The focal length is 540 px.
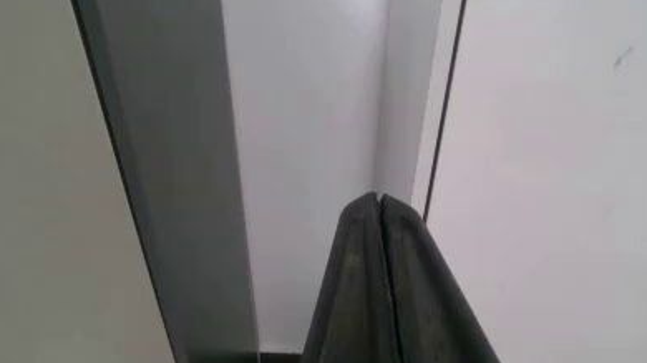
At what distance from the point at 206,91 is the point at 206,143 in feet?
0.140

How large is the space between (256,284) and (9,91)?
1.554 ft

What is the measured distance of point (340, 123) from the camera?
564 millimetres

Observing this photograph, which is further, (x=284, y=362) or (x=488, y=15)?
(x=284, y=362)

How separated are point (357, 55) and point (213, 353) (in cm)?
31.4

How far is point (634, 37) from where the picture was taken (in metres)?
0.244

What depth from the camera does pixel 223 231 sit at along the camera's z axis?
544 mm

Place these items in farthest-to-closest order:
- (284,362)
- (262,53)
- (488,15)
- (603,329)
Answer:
(284,362) → (262,53) → (603,329) → (488,15)

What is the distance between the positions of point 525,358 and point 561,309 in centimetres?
5.8

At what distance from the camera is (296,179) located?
2.010 ft

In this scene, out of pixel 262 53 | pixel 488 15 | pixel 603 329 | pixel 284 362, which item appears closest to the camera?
pixel 488 15

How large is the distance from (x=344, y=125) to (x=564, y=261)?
290 millimetres

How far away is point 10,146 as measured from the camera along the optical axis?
0.313 metres

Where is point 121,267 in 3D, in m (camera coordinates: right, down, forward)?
(-0.136, 0.059, 0.365)

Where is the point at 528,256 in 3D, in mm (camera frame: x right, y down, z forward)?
(125, 46, 326)

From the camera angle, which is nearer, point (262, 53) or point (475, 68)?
point (475, 68)

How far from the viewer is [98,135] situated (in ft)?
1.010

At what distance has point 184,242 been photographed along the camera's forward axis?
0.416 metres

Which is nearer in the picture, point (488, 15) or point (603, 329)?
point (488, 15)

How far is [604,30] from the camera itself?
24.3 cm

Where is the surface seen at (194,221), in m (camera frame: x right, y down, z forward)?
(-0.104, 0.033, 0.441)

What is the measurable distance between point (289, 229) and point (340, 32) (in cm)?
25.4

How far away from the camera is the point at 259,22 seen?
0.506 meters
